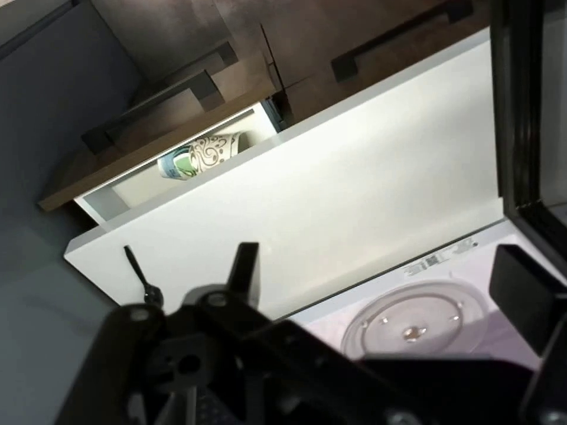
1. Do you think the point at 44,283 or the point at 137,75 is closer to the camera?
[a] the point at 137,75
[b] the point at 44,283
b
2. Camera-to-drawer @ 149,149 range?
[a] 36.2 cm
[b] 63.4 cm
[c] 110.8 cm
b
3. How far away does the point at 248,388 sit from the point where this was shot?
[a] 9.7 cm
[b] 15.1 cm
a
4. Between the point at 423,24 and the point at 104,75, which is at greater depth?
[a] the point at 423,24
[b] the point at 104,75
b
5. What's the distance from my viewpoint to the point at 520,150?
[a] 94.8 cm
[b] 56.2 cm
b
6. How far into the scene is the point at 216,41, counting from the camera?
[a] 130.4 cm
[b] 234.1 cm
a
